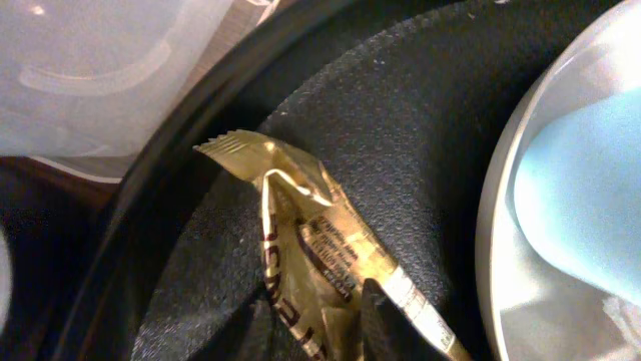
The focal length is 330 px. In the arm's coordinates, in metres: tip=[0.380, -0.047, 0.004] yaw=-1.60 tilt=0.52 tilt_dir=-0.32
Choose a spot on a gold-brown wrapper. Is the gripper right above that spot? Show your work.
Gold-brown wrapper: at (324, 252)
Where the gripper would land: (318, 296)
Error right in the image ≈ 0.000 m
Error up in the image ≈ 0.015 m
Image right, in the arm's axes = (cos(yaw), sin(yaw)) = (cos(-1.60), sin(-1.60)) = (-0.029, -1.000)
Image up, in the arm's axes = (-sin(yaw), cos(yaw)) = (1.000, -0.029)
Move = error right · image right + error up · image up = 0.000 · (-0.029, -1.000) + 0.015 · (1.000, -0.029) = (0.015, 0.000) m
Target = tip + move = (0.380, -0.047) + (0.015, 0.000) = (0.395, -0.047) m
Length of the move = √(0.015² + 0.000²) = 0.015 m
Lined up (within 0.02 m)? 0.015 < 0.02, so yes
